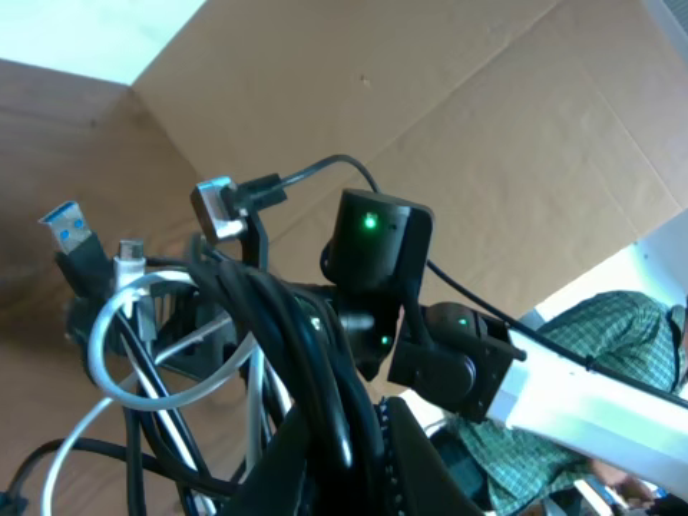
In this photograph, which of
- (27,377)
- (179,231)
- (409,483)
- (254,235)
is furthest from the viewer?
(179,231)

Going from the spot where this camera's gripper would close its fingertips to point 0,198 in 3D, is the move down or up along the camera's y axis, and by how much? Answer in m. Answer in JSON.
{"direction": "up", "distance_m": 0.098}

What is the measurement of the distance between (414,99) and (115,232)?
0.530 metres

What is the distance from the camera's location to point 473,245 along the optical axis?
2.815 ft

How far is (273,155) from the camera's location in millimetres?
888

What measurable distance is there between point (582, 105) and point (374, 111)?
35.1cm

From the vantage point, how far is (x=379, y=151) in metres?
0.849

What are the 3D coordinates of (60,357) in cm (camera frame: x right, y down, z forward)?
(-26.9, 9.5, 44.5)

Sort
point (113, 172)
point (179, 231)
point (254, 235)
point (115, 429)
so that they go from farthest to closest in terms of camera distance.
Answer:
point (179, 231)
point (113, 172)
point (115, 429)
point (254, 235)

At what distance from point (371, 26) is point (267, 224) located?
406mm

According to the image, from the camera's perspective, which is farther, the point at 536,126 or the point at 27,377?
the point at 536,126

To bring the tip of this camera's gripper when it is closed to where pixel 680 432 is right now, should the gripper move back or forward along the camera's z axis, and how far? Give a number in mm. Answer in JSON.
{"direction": "forward", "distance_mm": 197}

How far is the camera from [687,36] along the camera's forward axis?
8.837 feet

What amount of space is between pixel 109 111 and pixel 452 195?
614 mm

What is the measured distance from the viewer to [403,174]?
2.793 ft

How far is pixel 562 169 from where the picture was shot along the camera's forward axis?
798mm

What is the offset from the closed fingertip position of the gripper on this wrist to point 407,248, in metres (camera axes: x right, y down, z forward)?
(0.041, -0.040, 0.213)

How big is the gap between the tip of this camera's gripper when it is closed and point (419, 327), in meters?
0.221

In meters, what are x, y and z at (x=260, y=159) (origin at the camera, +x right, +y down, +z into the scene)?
(-0.159, -0.187, 0.893)

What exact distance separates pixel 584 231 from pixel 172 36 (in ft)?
2.729

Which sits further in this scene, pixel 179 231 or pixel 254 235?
pixel 179 231

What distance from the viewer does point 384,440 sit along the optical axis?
0.075 m

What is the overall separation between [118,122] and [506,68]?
0.665 meters

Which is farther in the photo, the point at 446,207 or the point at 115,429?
the point at 446,207

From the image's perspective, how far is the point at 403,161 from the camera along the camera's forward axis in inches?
33.29

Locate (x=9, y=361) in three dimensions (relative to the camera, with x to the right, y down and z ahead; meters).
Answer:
(-0.289, 0.090, 0.404)

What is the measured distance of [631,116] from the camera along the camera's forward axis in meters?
0.757
